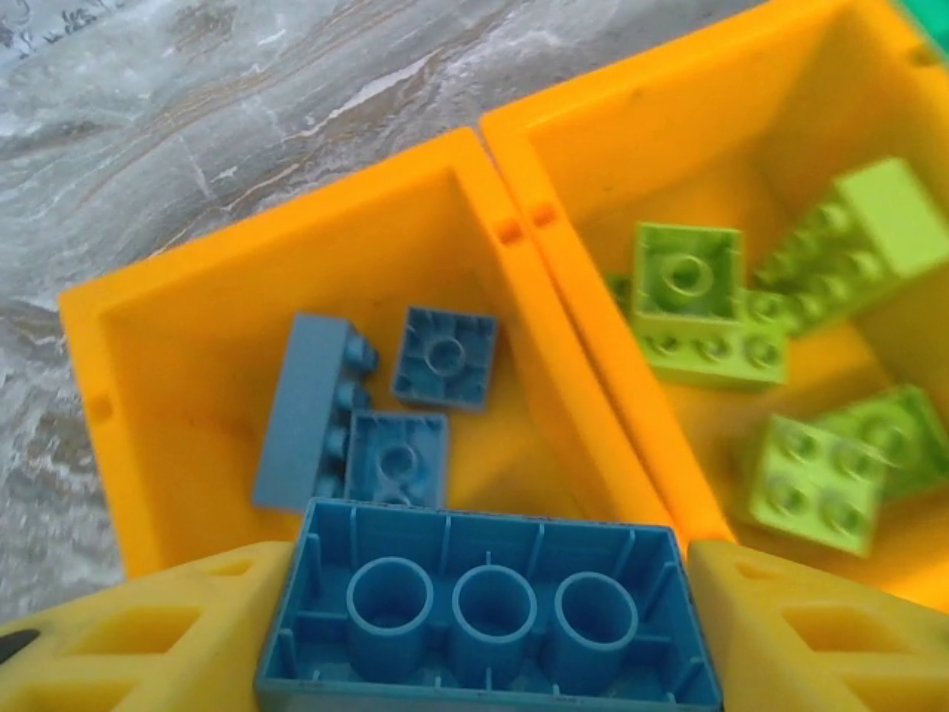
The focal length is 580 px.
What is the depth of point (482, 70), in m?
0.253
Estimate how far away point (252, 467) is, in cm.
19.9
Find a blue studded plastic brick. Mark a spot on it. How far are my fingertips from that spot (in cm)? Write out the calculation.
Where the fingertips would meet: at (489, 575), depth ≈ 9.3 cm
Blue studded plastic brick: at (490, 616), depth ≈ 8.6 cm
Ahead = object depth - fingertip depth = 8.6 - 9.3 = -0.7 cm
Right of the fingertips ≈ 0.0 cm
Down from the fingertips ≈ 0.4 cm
Straight-line distance = √(ahead² + right² + down²) = √((-0.7)² + 0.0² + 0.4²) = 0.8 cm
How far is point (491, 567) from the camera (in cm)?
8.2
